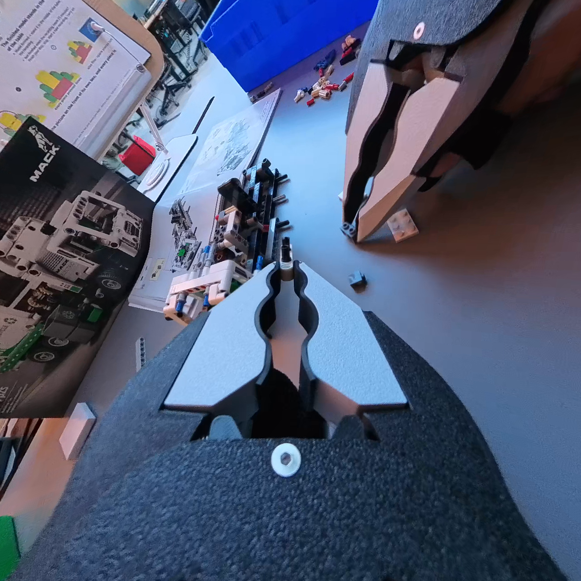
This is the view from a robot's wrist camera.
Of the two, point <555, 80> and point <221, 314>, which one is farther back? Tell me briefly. -> Point <555, 80> is more distant.
How much further away from here is point <127, 26> than point <466, 293>? Tell me briefly. -> It's 26.7 cm deeper.
Who's farther from the camera here, point <524, 135> or point <481, 322>? Tell me briefly. -> Point <524, 135> is deeper.
Estimate how far from the lens point <341, 31> is. Tell me briefly. -> Roughly 34.5 cm.
Estimate how far point <341, 31> lies from point <466, 293> in the physical scene. Tell me briefly. -> 42.1 cm or so.
